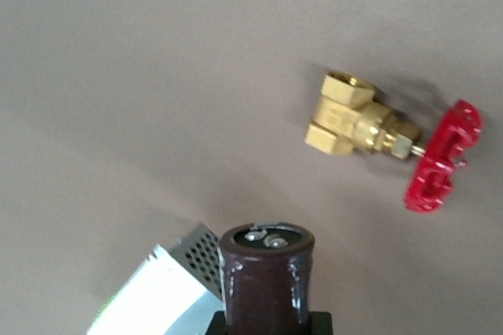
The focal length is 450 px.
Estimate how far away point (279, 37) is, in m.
0.219
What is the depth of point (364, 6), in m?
0.204
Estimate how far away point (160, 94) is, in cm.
24.7
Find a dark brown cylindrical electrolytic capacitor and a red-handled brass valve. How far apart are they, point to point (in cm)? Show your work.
Dark brown cylindrical electrolytic capacitor: at (265, 257), depth ≈ 12.7 cm
Red-handled brass valve: at (347, 122), depth ≈ 20.1 cm
Gap across the image ≈ 5.8 cm
Depth gap = 20.1 − 12.7 = 7.4 cm
Straight-line distance = √(gap across the image² + depth gap²) = √(5.8² + 7.4²) = 9.4 cm
